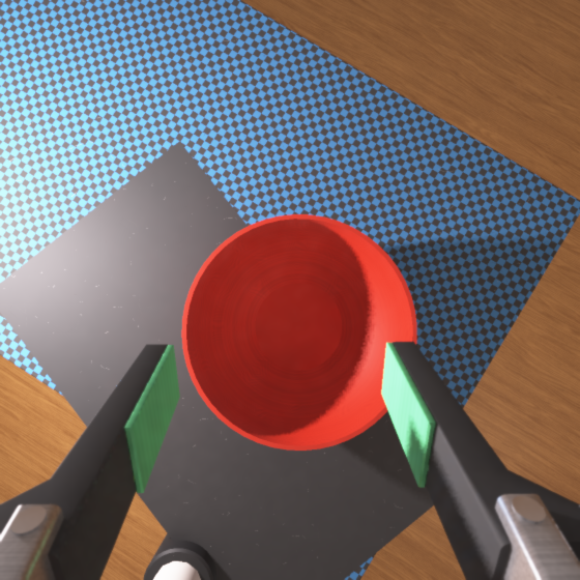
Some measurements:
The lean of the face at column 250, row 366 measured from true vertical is 47°.
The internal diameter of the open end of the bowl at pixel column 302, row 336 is 23.8 centimeters.
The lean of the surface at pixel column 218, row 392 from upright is 11°.
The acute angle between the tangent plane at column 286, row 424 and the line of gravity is 21°.
